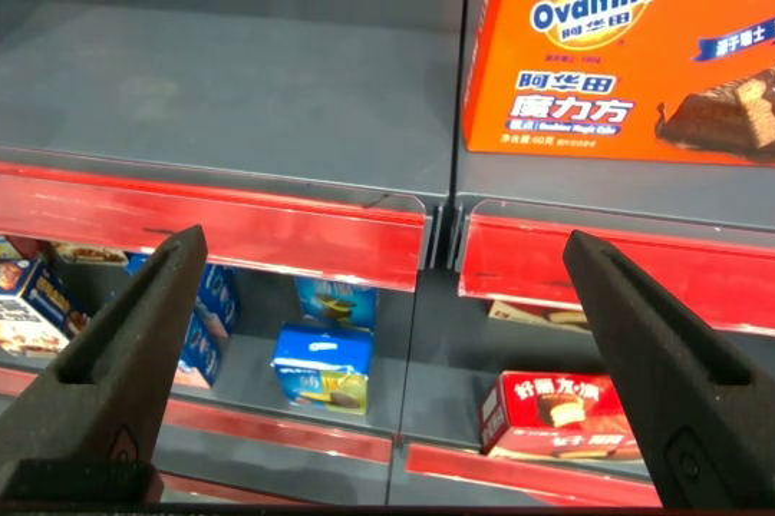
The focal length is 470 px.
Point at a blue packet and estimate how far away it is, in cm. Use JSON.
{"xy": [322, 364], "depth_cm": 48.8}
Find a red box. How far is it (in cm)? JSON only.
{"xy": [559, 409], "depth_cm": 48.1}
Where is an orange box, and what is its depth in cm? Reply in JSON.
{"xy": [637, 72], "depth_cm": 19.1}
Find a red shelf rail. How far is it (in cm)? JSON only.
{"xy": [157, 201], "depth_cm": 23.1}
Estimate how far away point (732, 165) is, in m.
0.224
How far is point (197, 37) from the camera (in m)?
0.296
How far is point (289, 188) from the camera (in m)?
0.226
